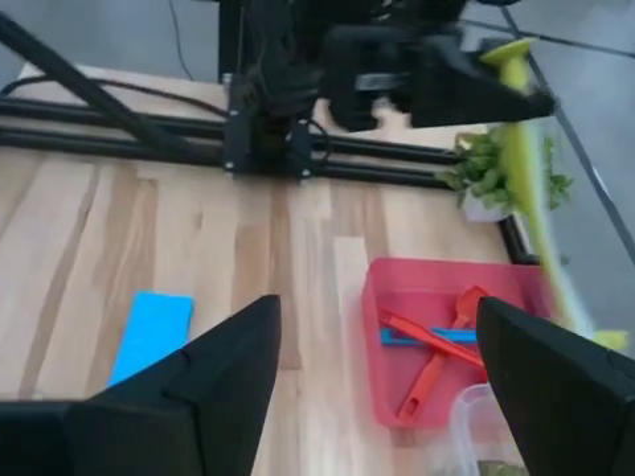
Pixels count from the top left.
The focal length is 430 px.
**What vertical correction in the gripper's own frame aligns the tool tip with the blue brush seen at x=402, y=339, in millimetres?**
Down 239 millimetres.

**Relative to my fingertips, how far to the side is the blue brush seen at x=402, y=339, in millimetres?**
Right 68 millimetres.

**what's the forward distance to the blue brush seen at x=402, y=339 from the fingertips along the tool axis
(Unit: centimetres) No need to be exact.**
~35 centimetres.

